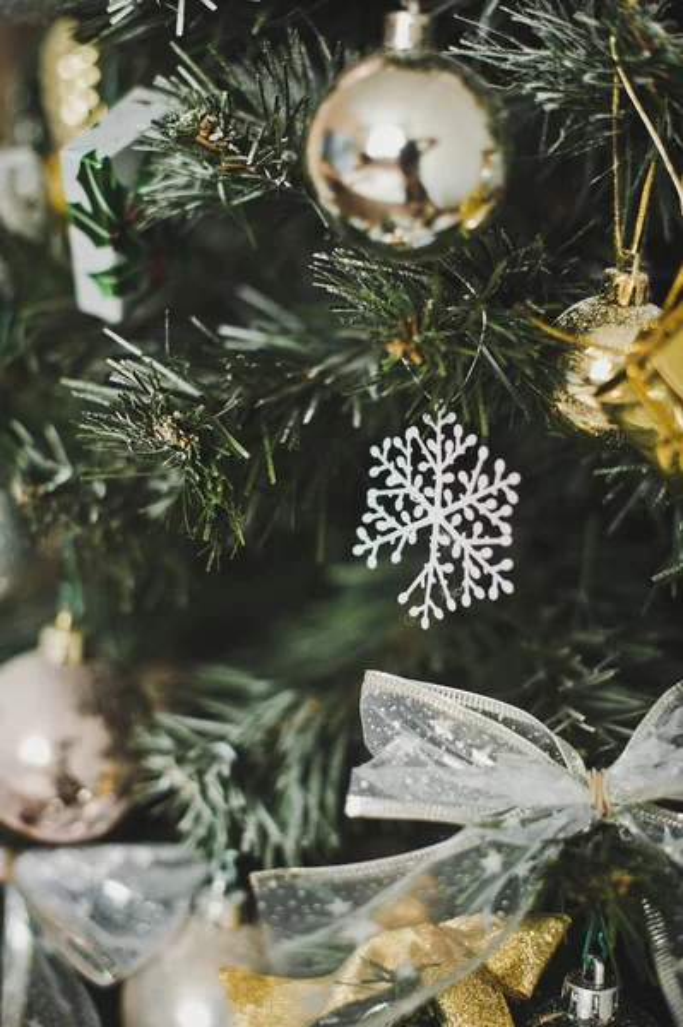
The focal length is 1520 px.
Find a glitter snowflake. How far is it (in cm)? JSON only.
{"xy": [440, 516], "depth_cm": 45.6}
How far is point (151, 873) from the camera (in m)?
0.582
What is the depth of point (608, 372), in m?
0.435
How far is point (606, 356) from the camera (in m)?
0.437
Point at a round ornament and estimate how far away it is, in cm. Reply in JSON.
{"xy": [406, 148], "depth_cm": 40.4}
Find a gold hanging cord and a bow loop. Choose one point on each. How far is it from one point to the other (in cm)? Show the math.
Gold hanging cord: at (646, 194), depth ≈ 44.2 cm
Bow loop: at (456, 757), depth ≈ 47.0 cm
Difference in the image plane ≈ 17.6 cm
Depth difference = 47.0 - 44.2 = 2.8 cm
Straight-line distance = √(difference in the image plane² + depth difference²) = √(17.6² + 2.8²) = 17.8 cm
